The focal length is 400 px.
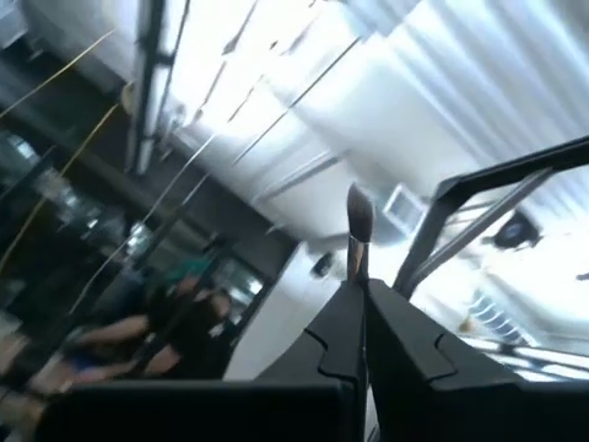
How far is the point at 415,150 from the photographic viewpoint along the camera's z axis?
2.543 m

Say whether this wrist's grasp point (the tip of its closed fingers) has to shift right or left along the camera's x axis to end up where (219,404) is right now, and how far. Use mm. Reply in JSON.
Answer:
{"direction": "left", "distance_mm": 27}

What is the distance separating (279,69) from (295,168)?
108.3 cm

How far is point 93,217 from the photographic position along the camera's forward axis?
4103 mm

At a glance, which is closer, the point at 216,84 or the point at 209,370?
the point at 209,370

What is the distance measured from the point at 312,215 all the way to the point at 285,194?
0.355m

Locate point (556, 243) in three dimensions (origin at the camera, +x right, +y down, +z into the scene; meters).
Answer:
(1.506, 0.130, 2.146)

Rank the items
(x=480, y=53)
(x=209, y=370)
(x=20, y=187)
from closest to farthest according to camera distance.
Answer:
(x=480, y=53)
(x=209, y=370)
(x=20, y=187)

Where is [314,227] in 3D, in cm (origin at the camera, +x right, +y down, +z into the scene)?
(22.7, 7.4, 431.4)

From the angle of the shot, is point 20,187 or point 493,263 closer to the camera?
point 493,263

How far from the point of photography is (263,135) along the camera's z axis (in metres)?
3.461

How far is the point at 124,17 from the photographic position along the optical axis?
2.957 metres

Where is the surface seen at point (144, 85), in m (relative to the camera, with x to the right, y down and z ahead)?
(-0.862, -0.783, 2.378)

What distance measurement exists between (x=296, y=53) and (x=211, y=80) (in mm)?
990

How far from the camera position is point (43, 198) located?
3.930 metres

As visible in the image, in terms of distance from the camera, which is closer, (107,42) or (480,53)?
(480,53)

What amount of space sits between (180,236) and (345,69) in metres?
2.877

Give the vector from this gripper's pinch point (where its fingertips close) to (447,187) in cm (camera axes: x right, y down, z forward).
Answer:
(28.0, -8.6, 64.8)

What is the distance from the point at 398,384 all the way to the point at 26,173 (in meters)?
4.599

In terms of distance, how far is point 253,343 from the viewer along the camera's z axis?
175.60 inches

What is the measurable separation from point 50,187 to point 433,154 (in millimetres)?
3528

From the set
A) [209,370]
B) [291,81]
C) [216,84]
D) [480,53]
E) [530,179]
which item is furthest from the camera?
[216,84]

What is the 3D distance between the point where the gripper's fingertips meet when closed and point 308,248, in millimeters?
4757

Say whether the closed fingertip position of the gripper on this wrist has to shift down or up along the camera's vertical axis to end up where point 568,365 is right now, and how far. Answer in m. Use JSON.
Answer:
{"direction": "down", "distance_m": 0.914}

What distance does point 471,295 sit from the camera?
321.7 centimetres

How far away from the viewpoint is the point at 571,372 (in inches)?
93.12

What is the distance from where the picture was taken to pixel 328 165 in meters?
3.261
